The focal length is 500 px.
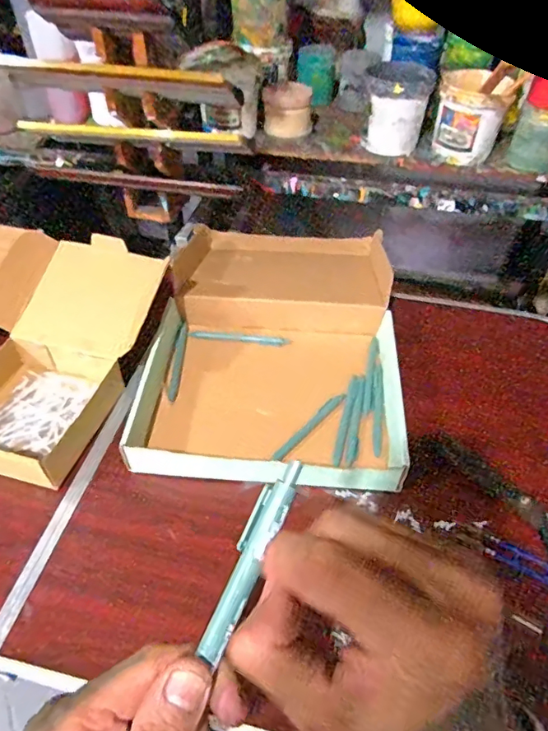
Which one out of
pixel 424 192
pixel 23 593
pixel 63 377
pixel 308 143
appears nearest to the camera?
pixel 23 593

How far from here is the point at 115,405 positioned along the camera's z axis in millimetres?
577

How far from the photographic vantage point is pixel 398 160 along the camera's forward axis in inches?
35.31

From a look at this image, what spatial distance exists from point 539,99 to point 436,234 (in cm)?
25.3

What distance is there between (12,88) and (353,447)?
0.887 meters

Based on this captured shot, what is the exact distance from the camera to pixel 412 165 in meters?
0.894

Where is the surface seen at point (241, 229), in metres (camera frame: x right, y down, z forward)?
(-0.060, -0.250, 0.912)

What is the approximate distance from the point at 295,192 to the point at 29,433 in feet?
1.935

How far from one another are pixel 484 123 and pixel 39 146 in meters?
0.782

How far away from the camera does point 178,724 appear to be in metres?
0.185

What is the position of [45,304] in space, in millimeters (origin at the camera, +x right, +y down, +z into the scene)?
(-300, -81, 653)

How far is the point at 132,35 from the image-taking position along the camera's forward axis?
2.164 feet

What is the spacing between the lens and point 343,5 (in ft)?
3.323

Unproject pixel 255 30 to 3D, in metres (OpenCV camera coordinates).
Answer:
(-0.033, -0.602, 0.892)

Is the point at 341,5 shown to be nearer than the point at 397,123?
No

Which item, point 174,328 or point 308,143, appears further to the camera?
point 308,143

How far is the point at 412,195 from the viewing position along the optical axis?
2.793 feet

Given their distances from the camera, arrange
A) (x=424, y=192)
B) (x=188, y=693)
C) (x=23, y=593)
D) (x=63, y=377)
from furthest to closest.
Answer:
(x=424, y=192)
(x=63, y=377)
(x=23, y=593)
(x=188, y=693)

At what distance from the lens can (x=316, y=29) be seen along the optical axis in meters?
1.001

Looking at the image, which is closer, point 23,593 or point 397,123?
point 23,593

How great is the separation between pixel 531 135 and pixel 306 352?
1.799 feet

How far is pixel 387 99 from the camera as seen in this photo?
32.80 inches

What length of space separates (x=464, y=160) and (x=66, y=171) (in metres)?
0.722
